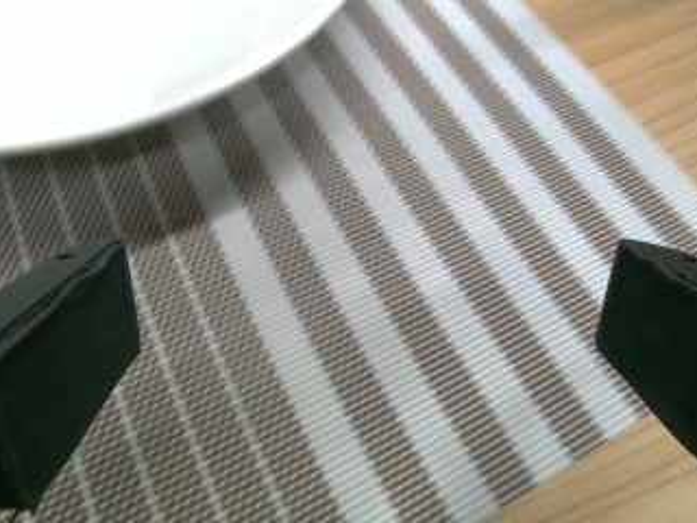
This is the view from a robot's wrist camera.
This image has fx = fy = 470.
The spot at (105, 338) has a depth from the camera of 7.5 centimeters.
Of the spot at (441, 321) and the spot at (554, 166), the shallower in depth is the spot at (441, 321).
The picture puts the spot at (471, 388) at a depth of 12.4 centimeters.
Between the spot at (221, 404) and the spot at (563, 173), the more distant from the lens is the spot at (563, 173).
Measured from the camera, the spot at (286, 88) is 16.4 centimeters away.
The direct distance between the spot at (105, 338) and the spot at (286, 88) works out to 11.6 centimeters.
